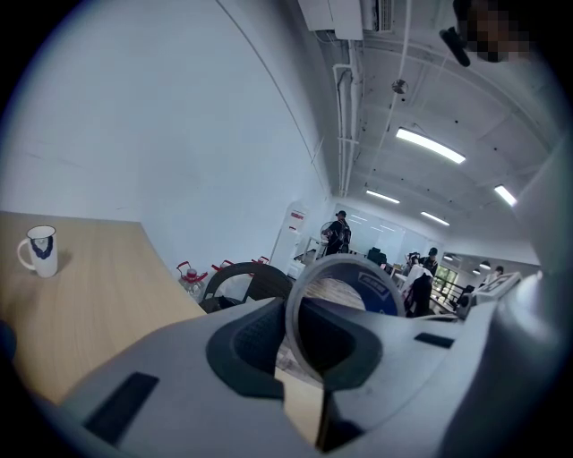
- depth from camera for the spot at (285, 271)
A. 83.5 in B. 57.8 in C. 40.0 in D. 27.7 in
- A. 83.5 in
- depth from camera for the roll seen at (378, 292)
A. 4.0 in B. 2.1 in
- A. 4.0 in
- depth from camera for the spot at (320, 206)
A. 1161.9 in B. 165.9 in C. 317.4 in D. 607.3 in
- B. 165.9 in
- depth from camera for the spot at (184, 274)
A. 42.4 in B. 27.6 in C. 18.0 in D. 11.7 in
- B. 27.6 in
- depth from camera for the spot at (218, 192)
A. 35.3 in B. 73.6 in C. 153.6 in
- A. 35.3 in
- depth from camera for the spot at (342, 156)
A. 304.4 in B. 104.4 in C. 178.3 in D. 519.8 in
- B. 104.4 in
